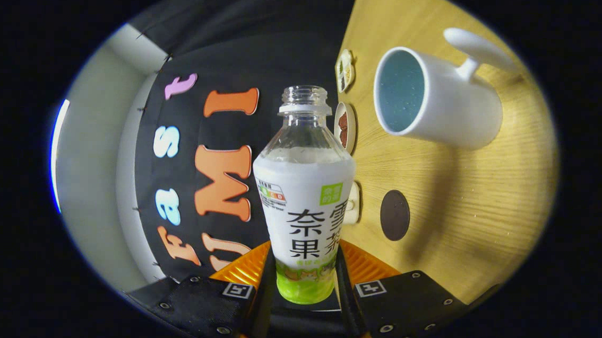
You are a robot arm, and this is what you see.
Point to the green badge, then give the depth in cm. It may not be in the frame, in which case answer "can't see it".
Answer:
x=331, y=194, 8 cm
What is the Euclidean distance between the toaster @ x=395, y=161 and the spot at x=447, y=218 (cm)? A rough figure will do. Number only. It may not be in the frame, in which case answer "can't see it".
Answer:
can't see it
